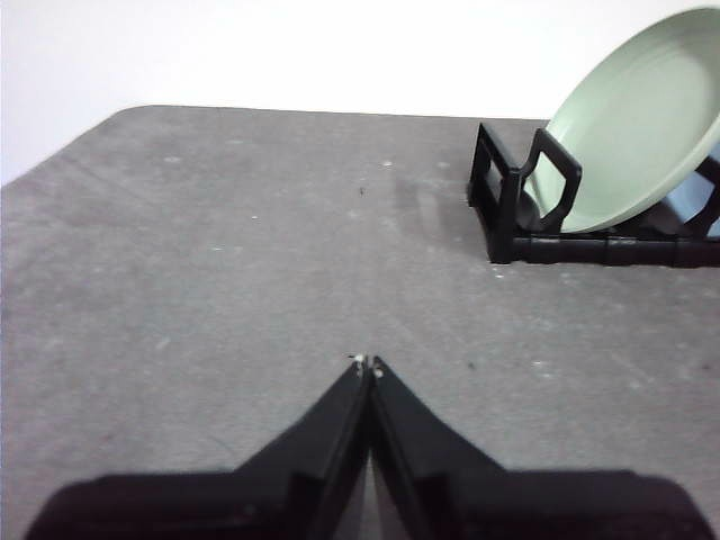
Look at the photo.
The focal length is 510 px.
For this image, determine the depth of the spot at column 677, row 426. Measure in cm. Leave out the unit.
Answer: 27.1
Relative to the spot at column 682, row 141, how far back does the spot at column 458, row 187 sit (cm)? Leave out the unit.
Answer: 15.5
Report the depth value at the spot at column 606, row 131. Measure in cm. Leave out the unit.
Answer: 45.6
how far the spot at column 682, row 141 from the spot at column 448, row 35
Measure in cm. Leave out the unit.
Answer: 41.1
Between the spot at column 448, row 35 and the spot at column 664, row 55, what's closest to the camera?
Answer: spot at column 664, row 55
The spot at column 640, row 88 is how far from the camera (cm)? Leave out the unit.
Answer: 44.5
